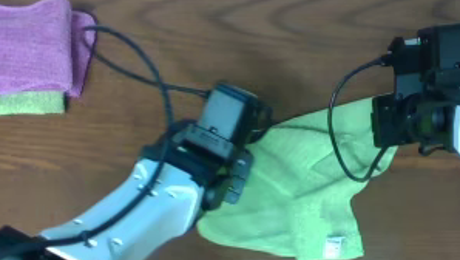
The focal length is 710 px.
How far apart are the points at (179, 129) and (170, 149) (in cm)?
16.6
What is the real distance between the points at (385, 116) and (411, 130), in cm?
4.1
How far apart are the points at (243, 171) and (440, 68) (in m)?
0.251
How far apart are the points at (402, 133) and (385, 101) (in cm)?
4.7
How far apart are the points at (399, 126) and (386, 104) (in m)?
0.031
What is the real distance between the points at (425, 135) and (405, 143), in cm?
5.4
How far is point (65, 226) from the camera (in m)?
0.514
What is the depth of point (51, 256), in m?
0.483
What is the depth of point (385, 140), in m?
0.891
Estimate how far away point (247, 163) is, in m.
0.832
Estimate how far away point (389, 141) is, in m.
0.892
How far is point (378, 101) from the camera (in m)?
0.884
